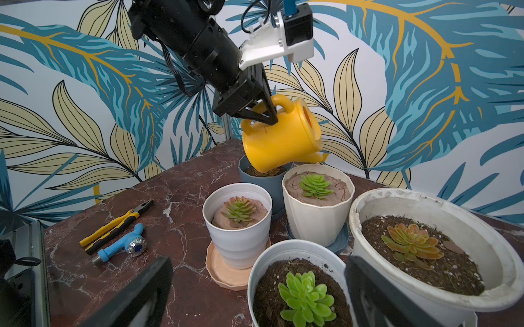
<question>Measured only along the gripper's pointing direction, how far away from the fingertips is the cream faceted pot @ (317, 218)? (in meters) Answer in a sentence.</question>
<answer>In the pointing direction, the distance still to close between the jaws and the cream faceted pot @ (317, 218) is 0.19 m.</answer>
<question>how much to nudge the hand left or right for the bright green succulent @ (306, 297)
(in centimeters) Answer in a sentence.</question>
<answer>To be in line with the bright green succulent @ (306, 297), the fingertips should slide 5 cm to the right.</answer>
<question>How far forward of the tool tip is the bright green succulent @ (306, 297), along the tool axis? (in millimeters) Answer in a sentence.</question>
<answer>Looking down the gripper's axis, the fingertips are behind the bright green succulent @ (306, 297) by 58 mm.</answer>
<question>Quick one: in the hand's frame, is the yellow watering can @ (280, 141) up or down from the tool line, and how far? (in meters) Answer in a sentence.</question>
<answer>The TCP, moving up or down in the tool frame to center on the yellow watering can @ (280, 141), needs to go 0.02 m down.</answer>
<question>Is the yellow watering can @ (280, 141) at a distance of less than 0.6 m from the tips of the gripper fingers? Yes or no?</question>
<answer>Yes.</answer>
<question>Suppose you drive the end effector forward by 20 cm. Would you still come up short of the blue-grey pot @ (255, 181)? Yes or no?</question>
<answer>Yes.</answer>
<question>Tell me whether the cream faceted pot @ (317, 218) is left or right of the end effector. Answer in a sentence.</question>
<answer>For alignment with the cream faceted pot @ (317, 218), the direction of travel is right.</answer>
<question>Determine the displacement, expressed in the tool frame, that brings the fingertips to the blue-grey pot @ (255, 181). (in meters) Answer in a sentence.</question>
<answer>The TCP reaches the blue-grey pot @ (255, 181) after a tool-frame translation of 0.01 m to the left, 0.13 m down and 0.28 m forward.</answer>
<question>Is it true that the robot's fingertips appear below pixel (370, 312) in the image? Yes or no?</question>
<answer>No.</answer>
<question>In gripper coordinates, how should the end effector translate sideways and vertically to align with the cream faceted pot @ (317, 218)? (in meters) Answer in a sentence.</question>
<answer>The alignment correction needed for the cream faceted pot @ (317, 218) in gripper coordinates is 0.10 m to the right and 0.14 m down.</answer>
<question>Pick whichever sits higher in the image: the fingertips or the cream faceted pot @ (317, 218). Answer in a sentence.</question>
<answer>In the image, the cream faceted pot @ (317, 218) appears higher than the fingertips.</answer>
